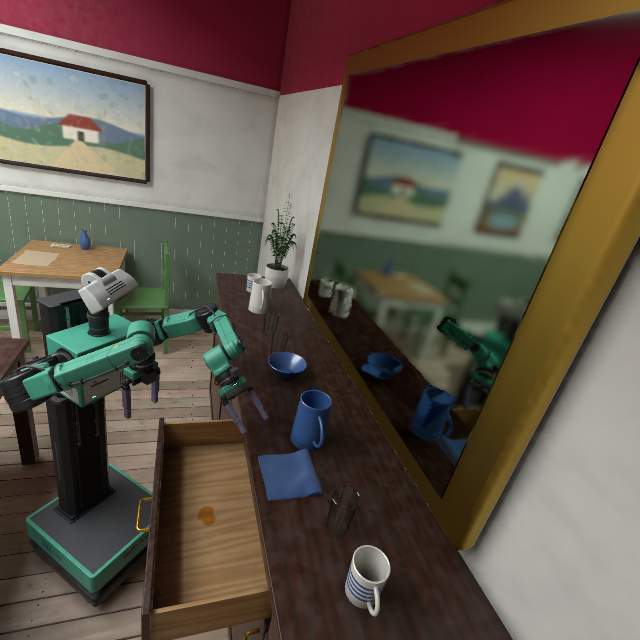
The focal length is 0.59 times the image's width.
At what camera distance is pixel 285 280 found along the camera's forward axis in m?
2.45

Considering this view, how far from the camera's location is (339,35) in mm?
1967

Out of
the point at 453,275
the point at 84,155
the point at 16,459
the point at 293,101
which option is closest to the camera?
the point at 453,275

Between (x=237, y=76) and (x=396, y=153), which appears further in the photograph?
(x=237, y=76)

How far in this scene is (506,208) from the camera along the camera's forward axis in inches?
32.49

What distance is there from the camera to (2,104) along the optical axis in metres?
2.71

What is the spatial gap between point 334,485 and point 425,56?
50.53 inches

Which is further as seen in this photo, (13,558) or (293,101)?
(293,101)

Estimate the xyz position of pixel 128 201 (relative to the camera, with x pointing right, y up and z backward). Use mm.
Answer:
(-1590, 984, -3222)

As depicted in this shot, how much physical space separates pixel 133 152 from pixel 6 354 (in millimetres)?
1957

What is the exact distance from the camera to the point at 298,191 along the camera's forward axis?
2568 millimetres

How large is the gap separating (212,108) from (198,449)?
9.155ft

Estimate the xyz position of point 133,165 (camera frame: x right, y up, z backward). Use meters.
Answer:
(-1.488, 1.233, -3.098)

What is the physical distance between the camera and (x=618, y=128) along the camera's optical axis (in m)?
0.62

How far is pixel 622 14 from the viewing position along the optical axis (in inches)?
24.32

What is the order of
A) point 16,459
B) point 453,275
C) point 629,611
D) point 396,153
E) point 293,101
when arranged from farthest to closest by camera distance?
point 293,101 > point 16,459 > point 396,153 > point 453,275 > point 629,611

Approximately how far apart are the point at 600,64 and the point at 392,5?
3.695 feet

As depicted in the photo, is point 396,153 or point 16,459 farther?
point 16,459

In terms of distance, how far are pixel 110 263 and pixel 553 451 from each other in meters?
3.12

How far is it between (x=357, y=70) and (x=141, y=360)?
4.670 feet

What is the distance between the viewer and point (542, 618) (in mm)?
782

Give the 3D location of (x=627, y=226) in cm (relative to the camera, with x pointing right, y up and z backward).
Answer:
(48.7, 14.8, -61.5)

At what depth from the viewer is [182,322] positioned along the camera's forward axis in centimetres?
142.6
